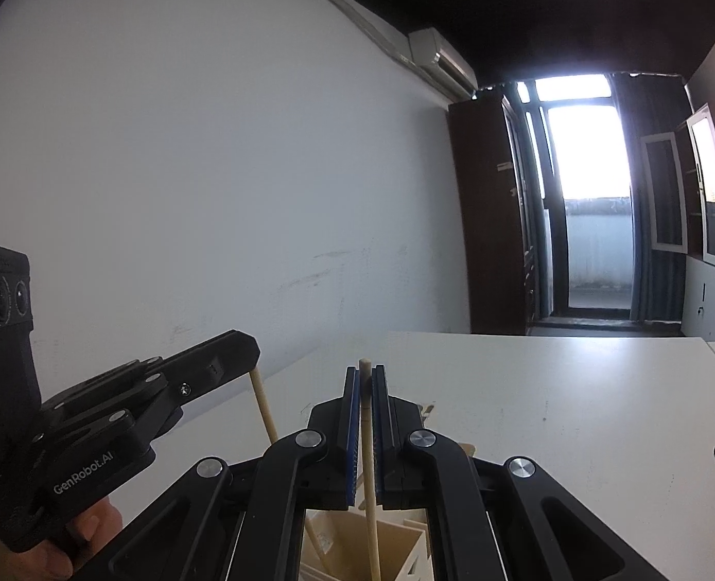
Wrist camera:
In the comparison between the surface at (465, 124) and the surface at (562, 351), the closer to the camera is the surface at (562, 351).
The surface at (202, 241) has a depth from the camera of 75 cm.
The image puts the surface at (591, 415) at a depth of 40 cm.
